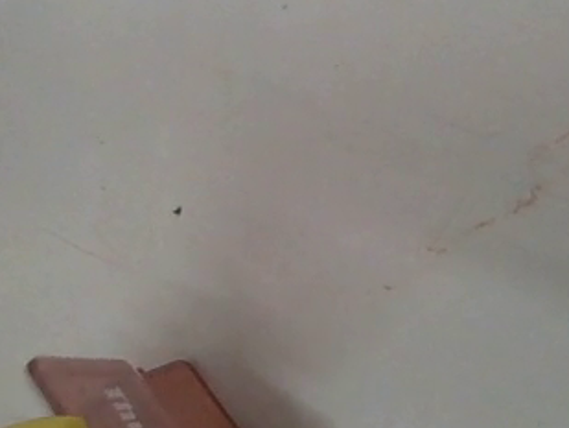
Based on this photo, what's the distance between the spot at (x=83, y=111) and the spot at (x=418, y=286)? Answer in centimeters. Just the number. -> 8.8
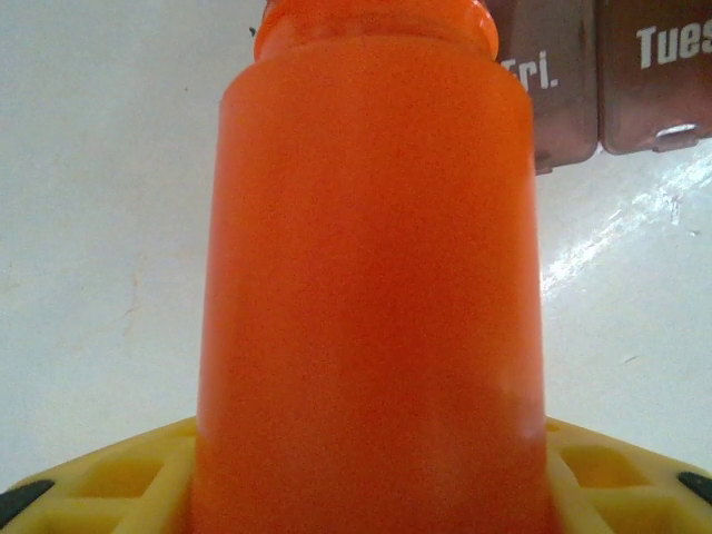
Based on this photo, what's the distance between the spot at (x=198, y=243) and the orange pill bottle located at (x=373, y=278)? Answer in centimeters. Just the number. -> 10.4
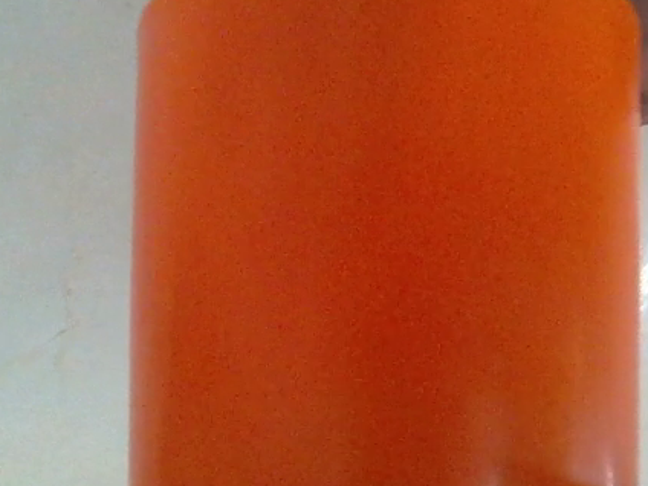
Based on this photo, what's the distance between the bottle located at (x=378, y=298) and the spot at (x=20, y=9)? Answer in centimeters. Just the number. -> 11.1
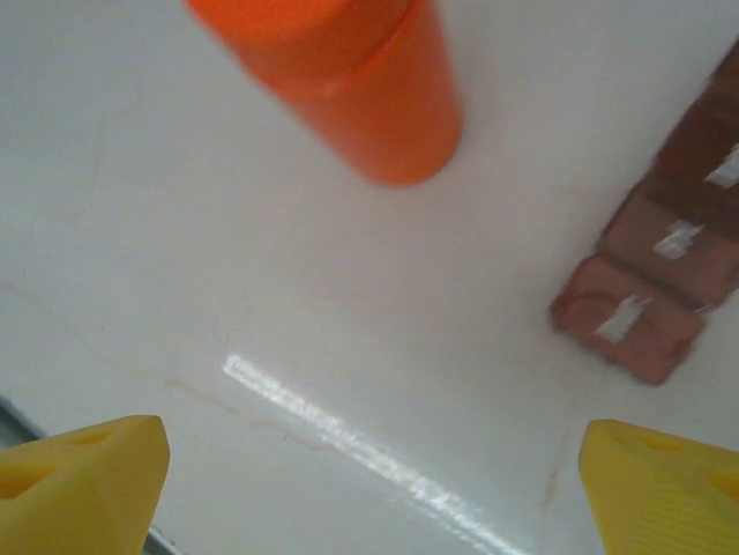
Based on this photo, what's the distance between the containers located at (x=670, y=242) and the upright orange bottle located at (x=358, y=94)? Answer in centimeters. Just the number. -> 10.5
